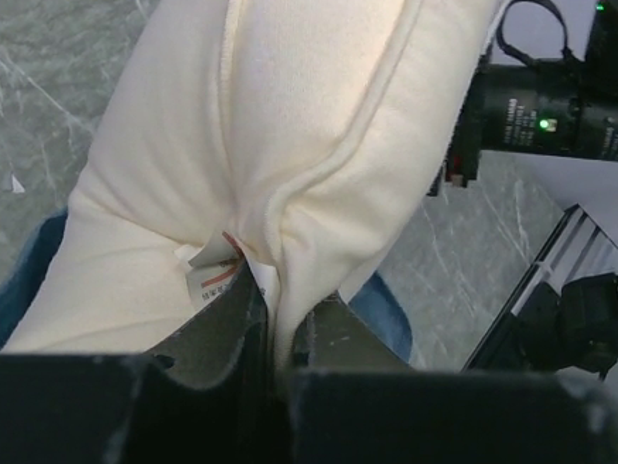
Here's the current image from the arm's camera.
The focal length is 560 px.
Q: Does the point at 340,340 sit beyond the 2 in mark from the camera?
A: Yes
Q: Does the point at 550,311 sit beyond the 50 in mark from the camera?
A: No
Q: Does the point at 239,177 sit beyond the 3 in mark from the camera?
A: Yes
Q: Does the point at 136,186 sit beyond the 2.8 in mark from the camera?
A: Yes
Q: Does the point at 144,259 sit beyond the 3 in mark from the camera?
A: Yes
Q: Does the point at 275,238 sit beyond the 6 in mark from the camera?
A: No
